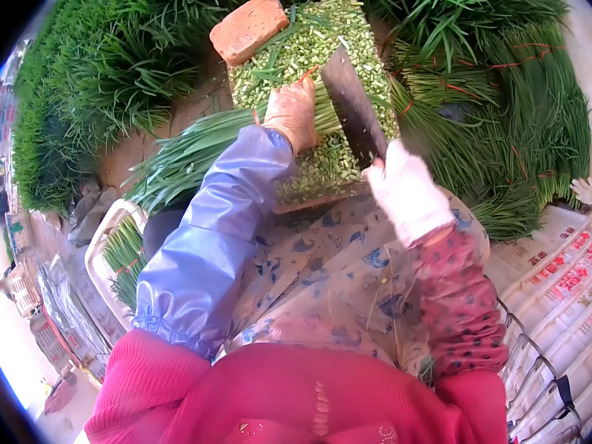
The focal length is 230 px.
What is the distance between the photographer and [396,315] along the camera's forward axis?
322 mm

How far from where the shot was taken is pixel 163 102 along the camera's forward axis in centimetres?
67.3

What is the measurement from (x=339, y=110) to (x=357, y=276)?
0.283 metres

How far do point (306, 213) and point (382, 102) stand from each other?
44.6cm

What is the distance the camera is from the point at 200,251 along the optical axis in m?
0.222

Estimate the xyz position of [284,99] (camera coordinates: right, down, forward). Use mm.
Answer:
(-20, -183, 306)

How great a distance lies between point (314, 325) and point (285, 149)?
0.250 meters

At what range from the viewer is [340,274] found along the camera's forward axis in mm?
384

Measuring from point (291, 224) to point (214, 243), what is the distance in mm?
479

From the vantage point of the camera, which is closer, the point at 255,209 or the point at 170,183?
the point at 255,209

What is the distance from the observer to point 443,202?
0.229 metres

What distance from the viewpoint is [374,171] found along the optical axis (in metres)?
0.272

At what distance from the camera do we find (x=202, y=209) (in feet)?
0.831

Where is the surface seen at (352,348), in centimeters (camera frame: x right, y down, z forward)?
(7.9, 18.7, 29.1)

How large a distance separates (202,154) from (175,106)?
550 millimetres

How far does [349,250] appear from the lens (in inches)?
15.65

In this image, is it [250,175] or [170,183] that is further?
[170,183]

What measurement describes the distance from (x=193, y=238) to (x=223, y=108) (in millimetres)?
629

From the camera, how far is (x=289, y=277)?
454 millimetres

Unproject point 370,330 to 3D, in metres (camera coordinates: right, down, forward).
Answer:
(0.126, 0.190, 0.347)
